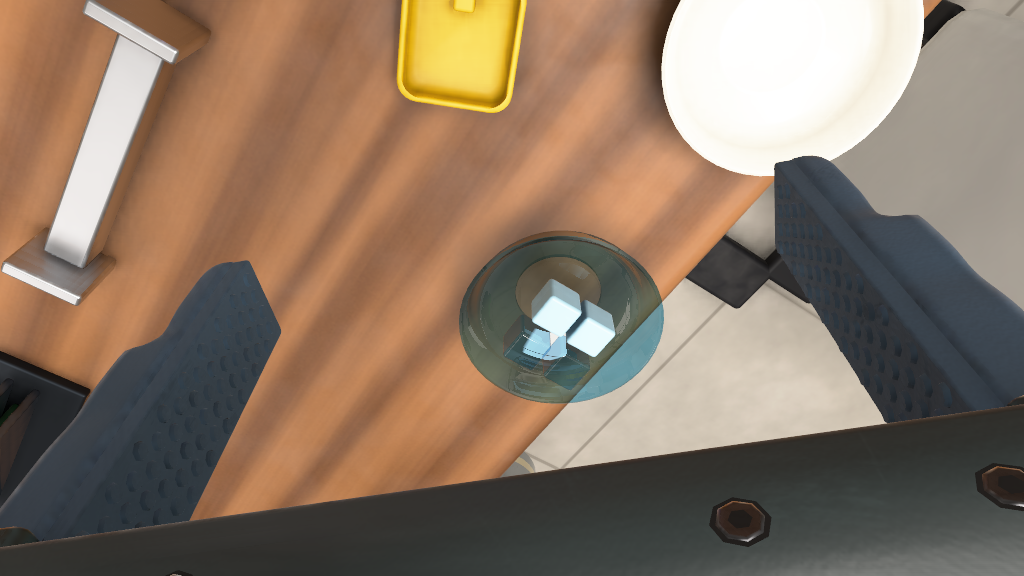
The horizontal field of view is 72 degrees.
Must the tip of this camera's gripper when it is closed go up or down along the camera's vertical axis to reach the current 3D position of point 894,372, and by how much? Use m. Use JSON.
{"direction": "down", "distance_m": 0.019}

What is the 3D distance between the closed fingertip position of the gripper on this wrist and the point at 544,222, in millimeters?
237

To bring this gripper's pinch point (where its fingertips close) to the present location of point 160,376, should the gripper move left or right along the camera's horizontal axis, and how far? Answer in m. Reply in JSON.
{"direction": "left", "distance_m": 0.059}

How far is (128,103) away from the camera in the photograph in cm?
33.2

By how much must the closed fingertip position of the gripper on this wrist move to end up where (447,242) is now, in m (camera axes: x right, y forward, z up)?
(-0.035, 0.242, 0.018)

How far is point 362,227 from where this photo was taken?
1.280 ft

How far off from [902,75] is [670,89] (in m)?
0.101

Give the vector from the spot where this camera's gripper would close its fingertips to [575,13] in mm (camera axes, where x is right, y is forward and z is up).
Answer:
(30, 177, 120)

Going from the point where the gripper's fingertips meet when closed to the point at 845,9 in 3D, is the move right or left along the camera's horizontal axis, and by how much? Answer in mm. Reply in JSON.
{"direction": "right", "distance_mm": 150}

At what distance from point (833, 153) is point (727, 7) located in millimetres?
83

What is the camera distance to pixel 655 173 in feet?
1.220

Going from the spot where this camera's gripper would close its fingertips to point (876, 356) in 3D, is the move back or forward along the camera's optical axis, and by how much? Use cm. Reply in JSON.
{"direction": "back", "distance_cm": 5.0}

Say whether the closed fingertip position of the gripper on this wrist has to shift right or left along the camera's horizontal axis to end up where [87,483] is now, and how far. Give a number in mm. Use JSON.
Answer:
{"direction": "left", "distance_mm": 59}

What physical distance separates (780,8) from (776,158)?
6.7 cm

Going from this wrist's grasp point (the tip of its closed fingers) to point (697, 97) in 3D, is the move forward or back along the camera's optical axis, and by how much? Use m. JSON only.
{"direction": "forward", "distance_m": 0.185}

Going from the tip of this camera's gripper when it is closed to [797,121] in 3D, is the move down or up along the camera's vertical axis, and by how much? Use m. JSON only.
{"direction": "up", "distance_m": 0.073}

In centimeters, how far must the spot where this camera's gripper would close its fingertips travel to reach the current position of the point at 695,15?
21.8

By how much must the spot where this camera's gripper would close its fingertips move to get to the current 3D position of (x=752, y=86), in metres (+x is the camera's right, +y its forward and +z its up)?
(0.116, 0.188, 0.089)

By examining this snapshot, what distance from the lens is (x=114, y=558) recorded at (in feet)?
0.224

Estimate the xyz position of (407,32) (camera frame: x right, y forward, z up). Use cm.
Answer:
(-4.8, 32.6, 11.8)
